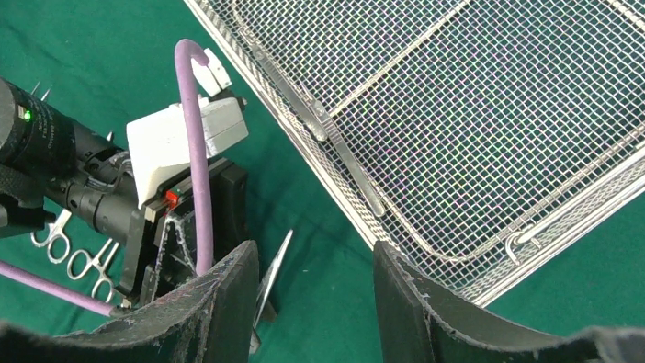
Question: What's the forward offset of the scissors @ 95,262 from the fingertips along the tool axis?
a. 0.889 m
b. 0.106 m
c. 0.215 m
d. 0.438 m
Answer: b.

Question: can u tell if the scissors @ 95,262 is left or right of gripper
a. left
b. right
Answer: a.

